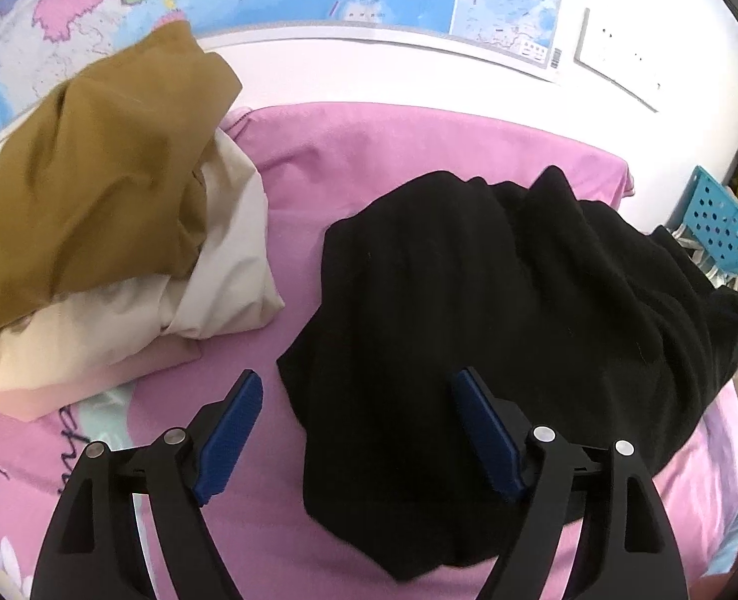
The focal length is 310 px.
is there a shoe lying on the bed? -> no, there's no shoe on the bed.
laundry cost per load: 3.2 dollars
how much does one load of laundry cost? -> one load of laundry costs 3.2 dollars.
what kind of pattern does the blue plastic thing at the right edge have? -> it's covered in small round holes.
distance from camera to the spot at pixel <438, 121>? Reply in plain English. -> About 26.5 centimeters.
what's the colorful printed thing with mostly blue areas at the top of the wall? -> a map
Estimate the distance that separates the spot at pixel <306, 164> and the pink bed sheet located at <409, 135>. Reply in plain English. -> About 10.3 centimeters.
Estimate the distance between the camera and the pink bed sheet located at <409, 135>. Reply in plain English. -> 26.8 centimeters.
